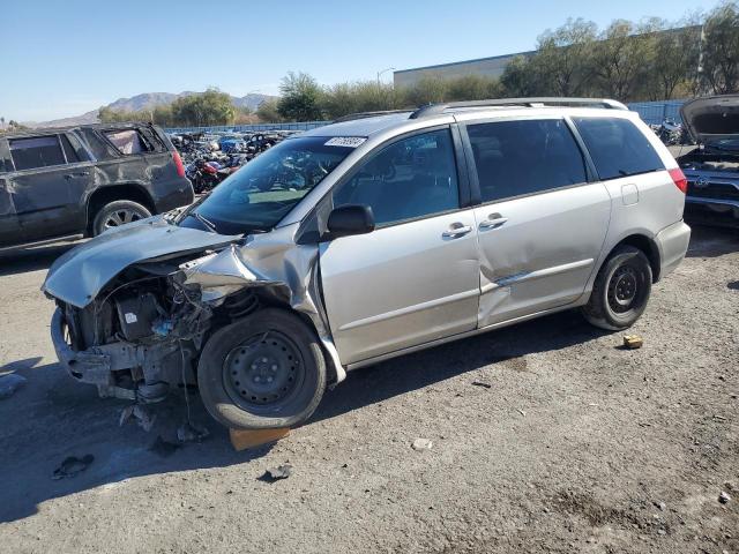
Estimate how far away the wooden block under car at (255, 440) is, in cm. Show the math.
Endpoints: (229, 435), (289, 434)
Real size ≈ 35.3 cm
Size in the image = sqrt((289 - 229)^2 + (435 - 434)^2) = 60 px
Focal length ≈ 600 px
Depth = focal length * real size / size in the image = 600 * 35.3 / 60 = 353.0 cm
